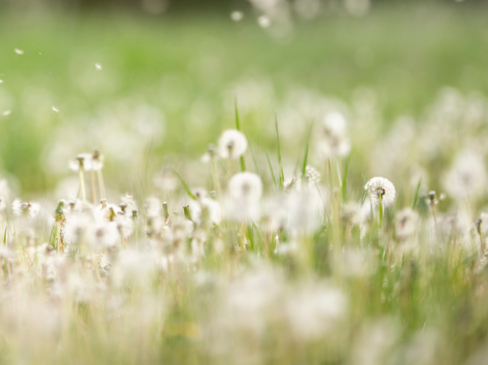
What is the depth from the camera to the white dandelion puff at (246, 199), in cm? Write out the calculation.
Edge pixels: (244, 171), (244, 221)
Real size across the view ≈ 5.0 cm
Size in pixels = 221 - 171 = 50 px
Focal length ≈ 3070 px
Distance = focal length * real size / size in pixels = 3070 * 5.0 / 50 = 307.0 cm
